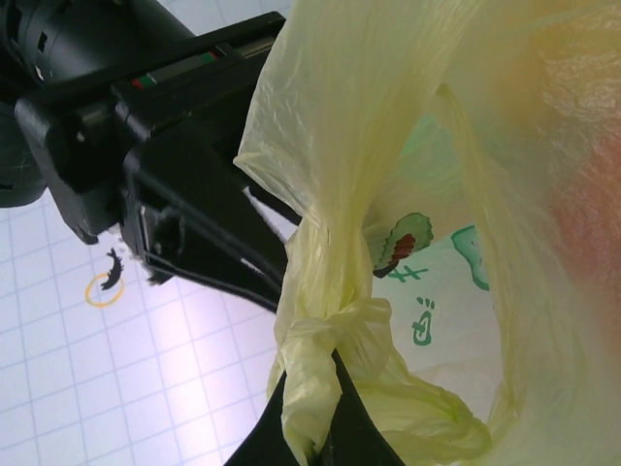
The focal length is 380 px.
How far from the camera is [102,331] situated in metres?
0.695

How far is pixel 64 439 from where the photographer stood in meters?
0.650

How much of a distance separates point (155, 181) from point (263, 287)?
2.00 inches

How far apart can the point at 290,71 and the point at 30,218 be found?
86.2cm

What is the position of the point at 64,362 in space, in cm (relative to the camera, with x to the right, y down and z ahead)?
(-44.6, 23.2, 68.5)

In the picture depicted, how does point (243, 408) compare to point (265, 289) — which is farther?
point (243, 408)

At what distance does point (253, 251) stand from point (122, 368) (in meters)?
0.687

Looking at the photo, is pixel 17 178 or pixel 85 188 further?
pixel 17 178

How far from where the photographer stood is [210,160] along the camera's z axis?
4.14 inches

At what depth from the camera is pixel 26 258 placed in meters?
0.747

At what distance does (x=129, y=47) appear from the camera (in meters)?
0.136

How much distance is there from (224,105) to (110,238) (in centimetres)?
72.9

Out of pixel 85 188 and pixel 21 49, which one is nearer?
pixel 85 188

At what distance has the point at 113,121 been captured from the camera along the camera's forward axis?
4.18 inches

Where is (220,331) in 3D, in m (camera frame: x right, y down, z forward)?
(-0.158, 0.172, 0.679)

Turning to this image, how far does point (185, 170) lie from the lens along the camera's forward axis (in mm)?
102

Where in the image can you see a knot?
(335,331)

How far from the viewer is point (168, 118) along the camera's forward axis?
10.3cm
